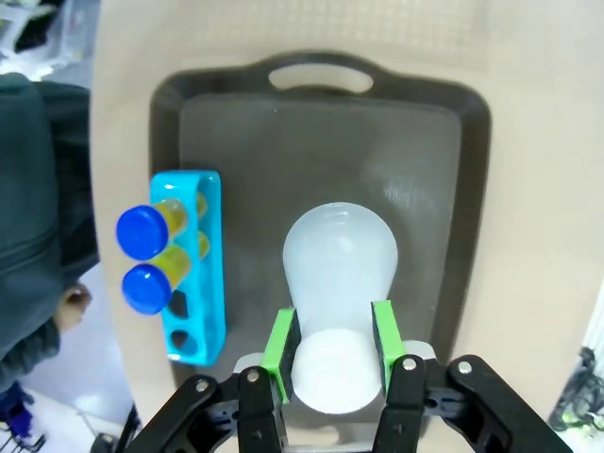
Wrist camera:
Estimate the camera's range to the blue rack at pixel column 189, row 330. Report lengths in centimetres. Approx. 27.7 cm.
depth check: the conical flask at pixel column 340, row 256 vs the dark tray at pixel column 435, row 142, which is farther The dark tray.
What's the z-distance of point column 328, row 58 from the camera in centimetres? Approx. 23.3 cm.
